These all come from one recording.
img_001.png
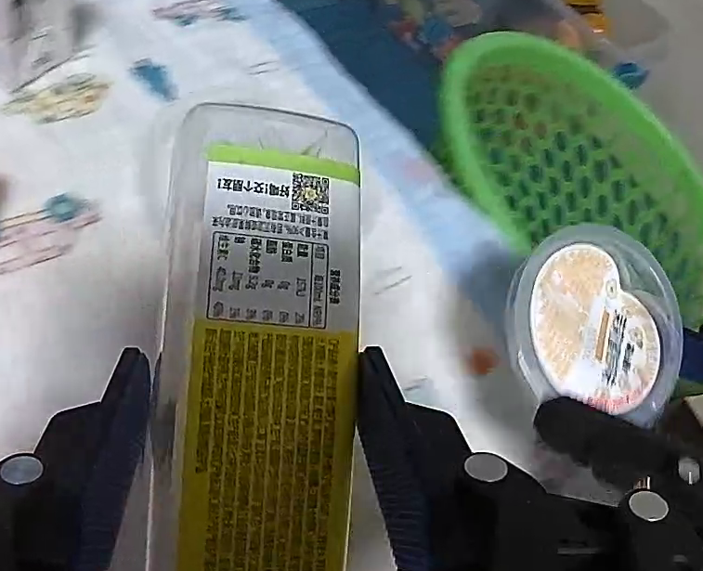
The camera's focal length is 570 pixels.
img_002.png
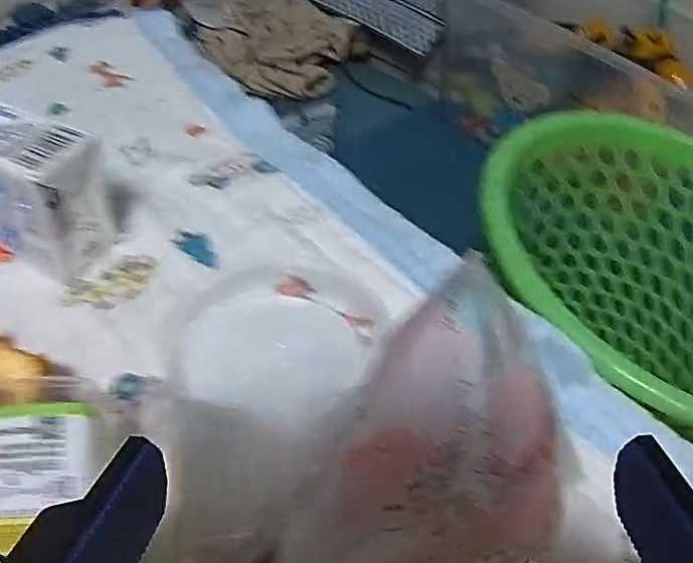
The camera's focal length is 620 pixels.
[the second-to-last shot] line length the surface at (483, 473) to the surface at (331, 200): 7 cm
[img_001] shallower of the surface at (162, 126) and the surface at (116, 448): The surface at (116, 448)
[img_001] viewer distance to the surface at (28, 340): 16 cm
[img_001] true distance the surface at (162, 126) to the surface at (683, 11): 91 cm
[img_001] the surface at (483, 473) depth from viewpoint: 8 cm
